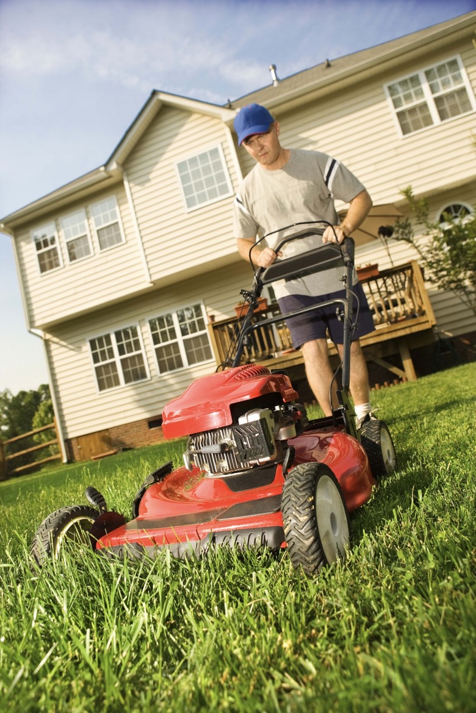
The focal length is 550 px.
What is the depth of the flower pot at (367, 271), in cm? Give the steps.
Edge pixels: (357, 275), (378, 269)
True span: about 37.7 cm
Apparent span = sqrt((378 - 357)^2 + (275 - 269)^2) = 22 px
Depth = focal length * true span / apparent span = 550 * 37.7 / 22 = 942.5 cm
